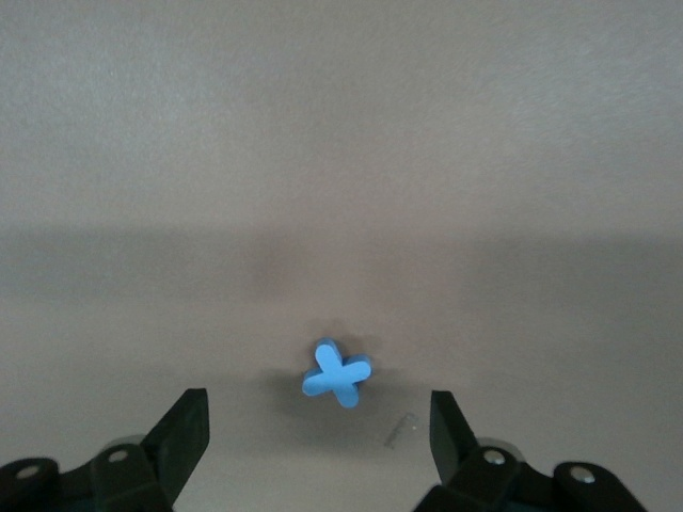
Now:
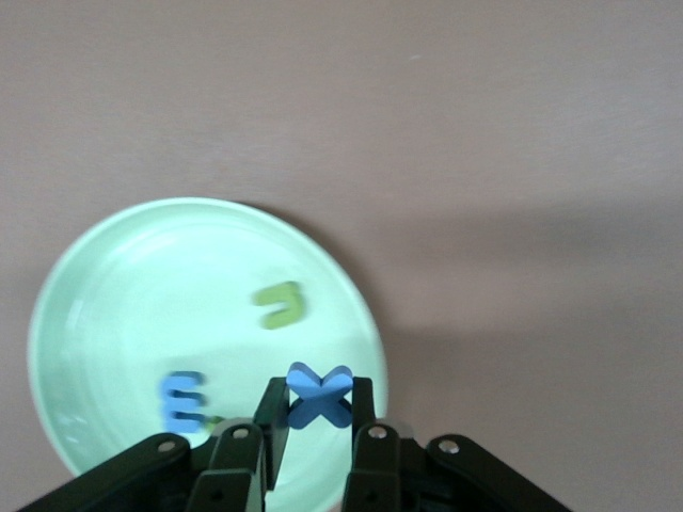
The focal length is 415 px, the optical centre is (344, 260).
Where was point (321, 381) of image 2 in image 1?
moved
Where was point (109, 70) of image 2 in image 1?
out of view
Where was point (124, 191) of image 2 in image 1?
out of view
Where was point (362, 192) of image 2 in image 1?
out of view
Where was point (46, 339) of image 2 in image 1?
out of view
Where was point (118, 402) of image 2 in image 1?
out of view
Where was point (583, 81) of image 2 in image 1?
out of view
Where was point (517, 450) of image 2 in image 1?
out of view
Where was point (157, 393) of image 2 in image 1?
out of view
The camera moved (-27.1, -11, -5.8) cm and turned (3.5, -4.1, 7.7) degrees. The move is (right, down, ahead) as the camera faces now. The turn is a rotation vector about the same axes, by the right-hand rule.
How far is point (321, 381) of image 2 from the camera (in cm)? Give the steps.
Match in image 1: it moved, so can't triangulate
Depth by eye ~ 14.9 cm
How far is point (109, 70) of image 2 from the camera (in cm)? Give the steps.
Match in image 1: out of view, so can't triangulate
Depth by eye ~ 23.4 cm
